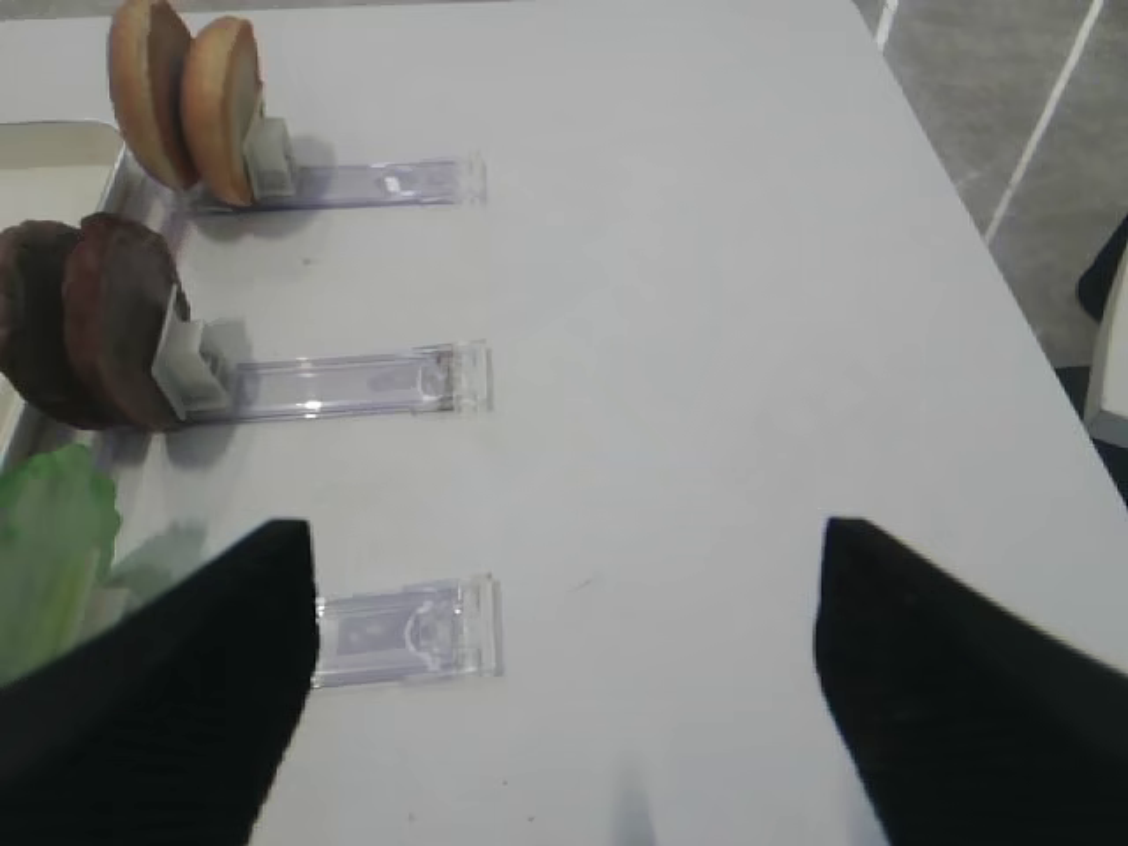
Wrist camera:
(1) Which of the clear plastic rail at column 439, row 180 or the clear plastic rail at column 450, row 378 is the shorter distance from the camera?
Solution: Should be the clear plastic rail at column 450, row 378.
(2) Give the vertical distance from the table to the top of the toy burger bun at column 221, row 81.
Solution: It reaches 8.9 centimetres.
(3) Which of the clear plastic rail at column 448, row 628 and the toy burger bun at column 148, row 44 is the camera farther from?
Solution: The toy burger bun, I'd say.
